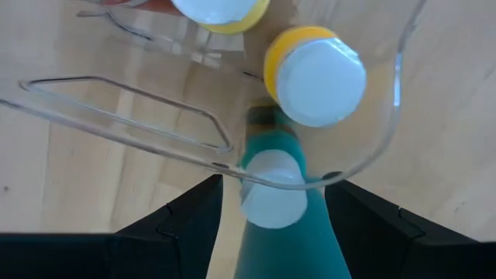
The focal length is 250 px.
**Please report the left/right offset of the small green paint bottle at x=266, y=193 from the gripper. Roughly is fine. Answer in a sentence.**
The side-to-side move that centers the gripper on the small green paint bottle at x=266, y=193 is 4mm to the left.

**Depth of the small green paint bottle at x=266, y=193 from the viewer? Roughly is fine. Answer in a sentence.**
The photo places the small green paint bottle at x=266, y=193 at a depth of 97mm.

